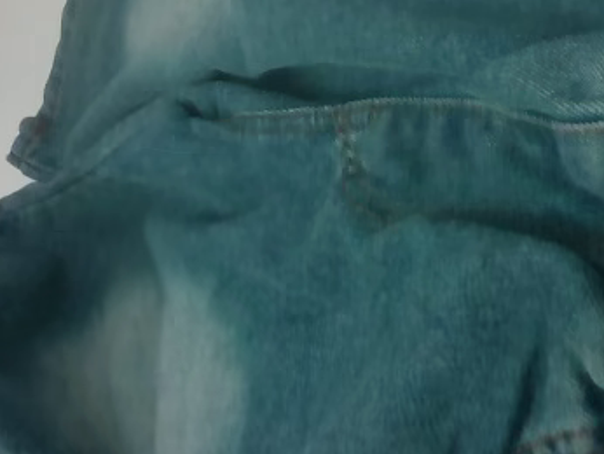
> So how far away from us is the surface at (309, 213) in this picture in cm? Leave out the unit.
36.4
> What depth would a depth sensor at the camera report for the surface at (421, 121) in cm? Leave out the unit.
32.0
> Looking at this photo, what's the depth of the surface at (110, 269) in cm? Leave out the unit.
49.9
> From the camera, how far is the surface at (191, 330) in cm? Leave out the unit.
43.0
> depth from camera for the surface at (257, 109)
(Unit: cm) Leave out the unit.
39.3
> the camera and the surface at (116, 102) more than 40 cm apart?
Yes.
> I'm wondering how far the surface at (116, 102) is from the surface at (191, 330). (Unit: cm) Leave out the unit.
12.9
